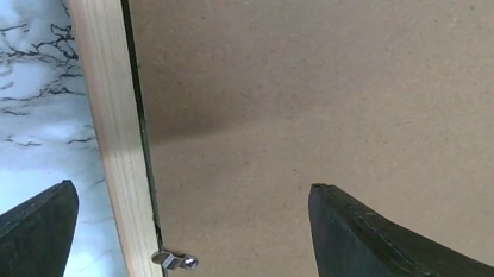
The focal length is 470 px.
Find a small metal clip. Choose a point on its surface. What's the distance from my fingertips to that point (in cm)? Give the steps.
Where the fingertips would meet: at (196, 196), depth: about 14.9 cm
Small metal clip: at (172, 262), depth: about 20.1 cm
Ahead = object depth - fingertip depth = 20.1 - 14.9 = 5.2 cm
Right of the fingertips: about -1.3 cm
Down from the fingertips: about 3.5 cm
Distance = sqrt(ahead^2 + right^2 + down^2) = sqrt(5.2^2 + (-1.3)^2 + 3.5^2) = 6.4 cm
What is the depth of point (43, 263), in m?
0.123
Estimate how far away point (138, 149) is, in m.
0.166
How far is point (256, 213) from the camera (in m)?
0.204
